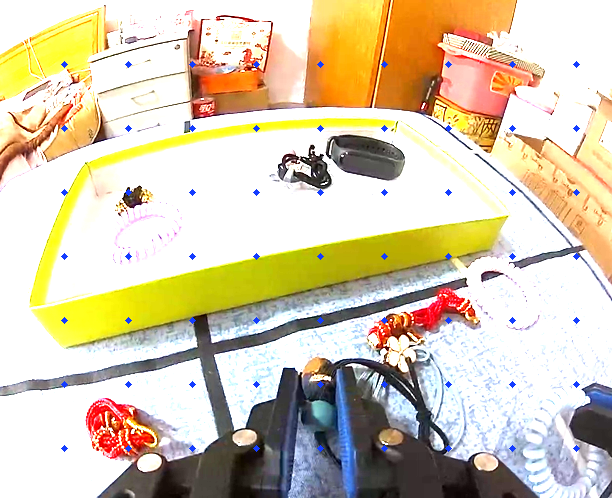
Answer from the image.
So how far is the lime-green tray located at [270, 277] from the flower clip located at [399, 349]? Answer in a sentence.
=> The direct distance between the lime-green tray located at [270, 277] and the flower clip located at [399, 349] works out to 6.4 centimeters.
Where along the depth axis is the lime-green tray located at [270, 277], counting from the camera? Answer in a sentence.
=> The lime-green tray located at [270, 277] sits 13.7 centimeters from the camera.
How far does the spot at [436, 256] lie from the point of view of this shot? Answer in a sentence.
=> The camera sees the spot at [436, 256] at a depth of 17.4 centimeters.
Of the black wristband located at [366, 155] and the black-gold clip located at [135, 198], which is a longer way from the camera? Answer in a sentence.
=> Of the black wristband located at [366, 155] and the black-gold clip located at [135, 198], the one sitting further away is the black wristband.
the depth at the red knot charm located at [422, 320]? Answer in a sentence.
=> The camera's distance to the red knot charm located at [422, 320] comes out to 14.0 centimeters.
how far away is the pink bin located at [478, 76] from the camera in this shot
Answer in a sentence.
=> Measured from the camera, the pink bin located at [478, 76] is 76.9 centimeters away.
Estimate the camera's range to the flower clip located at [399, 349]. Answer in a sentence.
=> Relative to the camera, the flower clip located at [399, 349] sits at a depth of 12.2 centimeters.
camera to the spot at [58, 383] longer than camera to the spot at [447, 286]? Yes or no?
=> no
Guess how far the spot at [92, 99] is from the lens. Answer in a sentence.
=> Looking through the camera, the spot at [92, 99] is about 92.6 centimeters away.
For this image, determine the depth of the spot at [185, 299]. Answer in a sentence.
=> Along the camera's viewing axis, the spot at [185, 299] is 12.8 centimeters out.
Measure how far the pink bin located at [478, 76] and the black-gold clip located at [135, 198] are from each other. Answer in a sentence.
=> distance from the pink bin located at [478, 76] to the black-gold clip located at [135, 198] is roughly 101.4 centimeters
